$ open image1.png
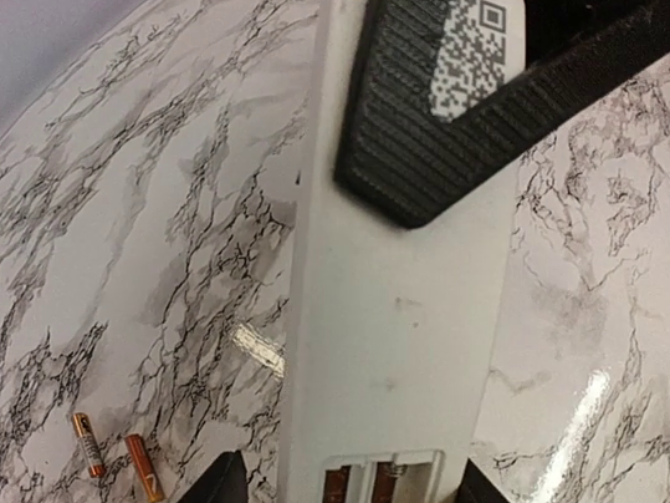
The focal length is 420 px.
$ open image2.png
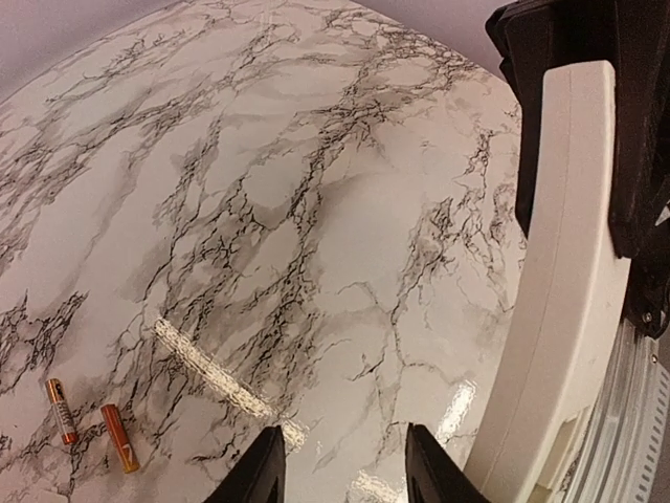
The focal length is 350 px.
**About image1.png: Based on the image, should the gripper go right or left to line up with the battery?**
left

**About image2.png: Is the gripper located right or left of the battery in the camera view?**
right

